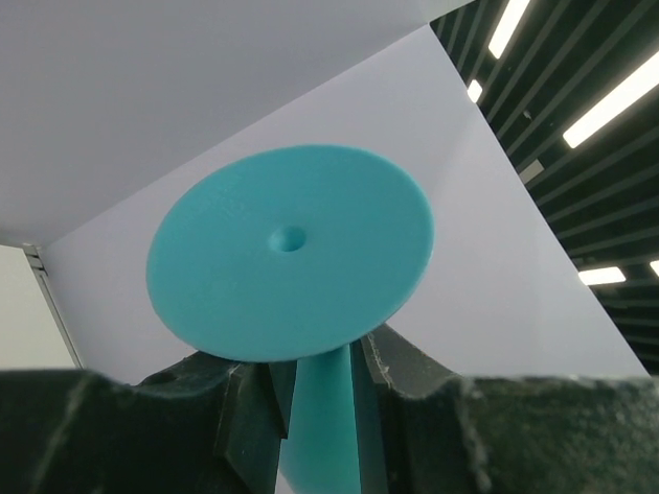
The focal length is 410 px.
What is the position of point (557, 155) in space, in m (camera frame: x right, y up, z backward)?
(1.483, 0.600, -2.637)

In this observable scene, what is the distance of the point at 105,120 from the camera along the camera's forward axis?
2.118ft

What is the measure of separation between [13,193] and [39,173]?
2.42 inches

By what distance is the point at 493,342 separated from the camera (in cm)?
79.4

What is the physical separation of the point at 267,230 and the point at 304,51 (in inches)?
28.93

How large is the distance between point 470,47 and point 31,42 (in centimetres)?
311.5

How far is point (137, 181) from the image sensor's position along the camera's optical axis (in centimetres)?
83.9

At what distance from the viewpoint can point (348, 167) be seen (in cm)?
12.1

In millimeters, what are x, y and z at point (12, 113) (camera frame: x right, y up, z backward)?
(-425, 179, -548)

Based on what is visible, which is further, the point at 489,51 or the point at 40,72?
the point at 489,51

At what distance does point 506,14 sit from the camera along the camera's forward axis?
2.451 m

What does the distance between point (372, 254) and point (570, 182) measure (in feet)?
9.883

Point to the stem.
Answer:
(324,415)

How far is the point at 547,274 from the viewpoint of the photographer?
0.806 m

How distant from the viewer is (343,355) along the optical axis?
126mm

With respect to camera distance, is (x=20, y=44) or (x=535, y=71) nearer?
(x=20, y=44)

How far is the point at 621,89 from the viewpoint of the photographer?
186.2cm

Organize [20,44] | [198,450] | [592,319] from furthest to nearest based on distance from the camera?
[592,319]
[20,44]
[198,450]
